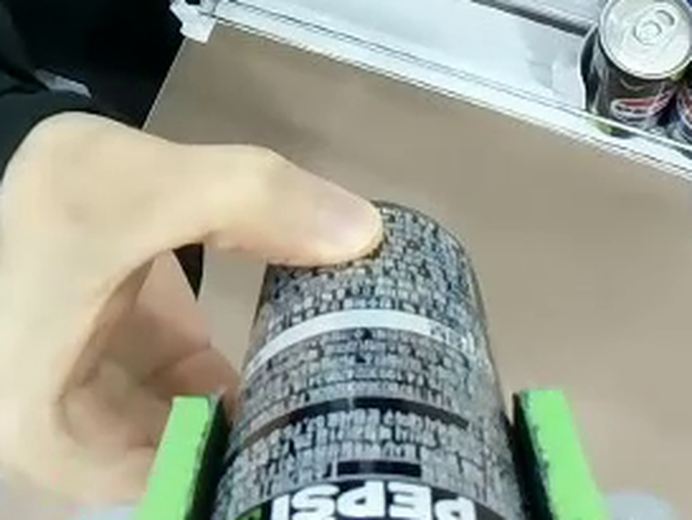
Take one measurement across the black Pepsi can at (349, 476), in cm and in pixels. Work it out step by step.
Actual size ≈ 4.5 cm
Edge pixels: (216, 476), (520, 476)
Size in the image = 520 − 216 = 304 px
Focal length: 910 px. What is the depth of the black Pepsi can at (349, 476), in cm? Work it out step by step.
Depth = focal length × actual size ÷ size in the image = 910 × 4.5 ÷ 304 = 13.5 cm
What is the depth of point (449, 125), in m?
0.58
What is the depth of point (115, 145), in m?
0.21
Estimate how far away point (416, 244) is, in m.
0.19
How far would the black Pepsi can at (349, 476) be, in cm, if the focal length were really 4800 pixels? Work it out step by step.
Depth = focal length × actual size ÷ size in the image = 4800 × 4.5 ÷ 304 = 71.1 cm
